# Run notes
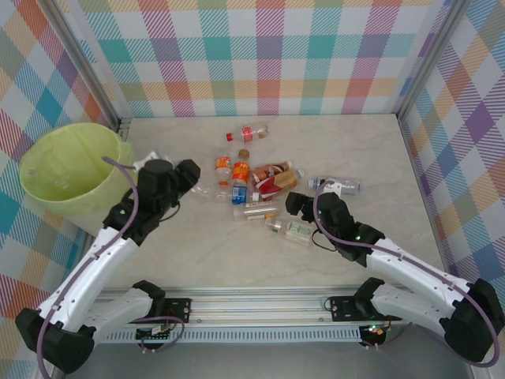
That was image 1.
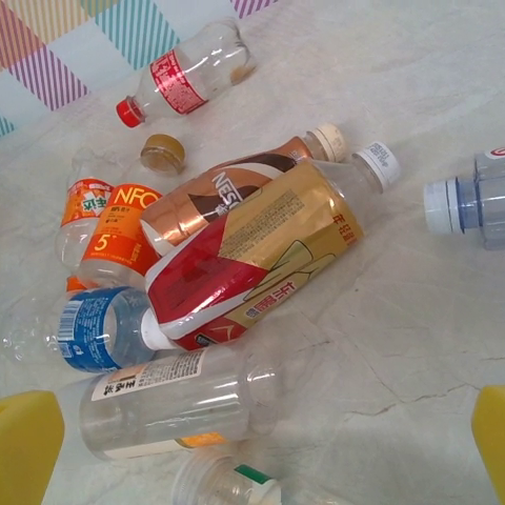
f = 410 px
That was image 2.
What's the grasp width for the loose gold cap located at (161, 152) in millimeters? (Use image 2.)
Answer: roughly 40 millimetres
